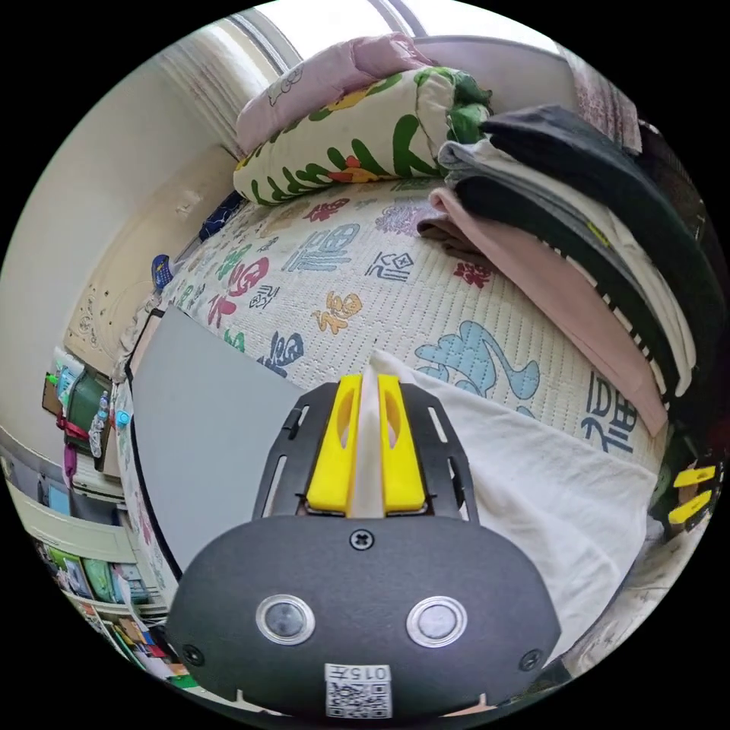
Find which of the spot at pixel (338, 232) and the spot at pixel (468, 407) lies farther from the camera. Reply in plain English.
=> the spot at pixel (338, 232)
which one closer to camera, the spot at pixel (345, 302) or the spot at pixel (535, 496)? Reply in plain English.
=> It's the spot at pixel (535, 496).
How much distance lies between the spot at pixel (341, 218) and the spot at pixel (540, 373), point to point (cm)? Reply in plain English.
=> Around 55.7 cm.
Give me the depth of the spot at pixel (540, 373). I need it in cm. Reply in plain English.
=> 20.1 cm or so.
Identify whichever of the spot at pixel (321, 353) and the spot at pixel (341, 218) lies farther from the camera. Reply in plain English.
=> the spot at pixel (341, 218)
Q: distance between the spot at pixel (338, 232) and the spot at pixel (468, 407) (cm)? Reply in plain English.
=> Approximately 46.8 cm.
